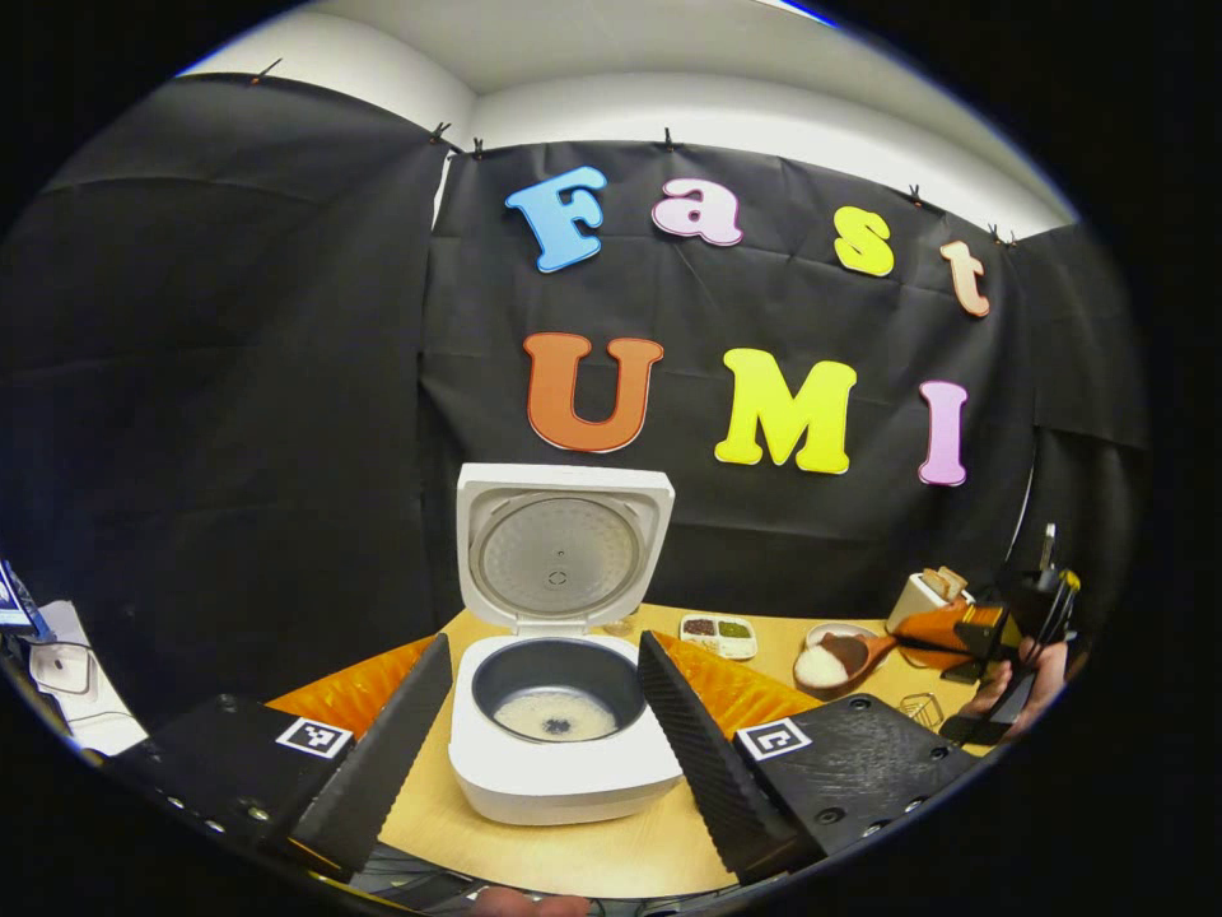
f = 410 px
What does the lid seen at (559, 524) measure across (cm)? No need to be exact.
Approximately 22 centimeters

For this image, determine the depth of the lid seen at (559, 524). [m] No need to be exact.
Approximately 0.42 meters

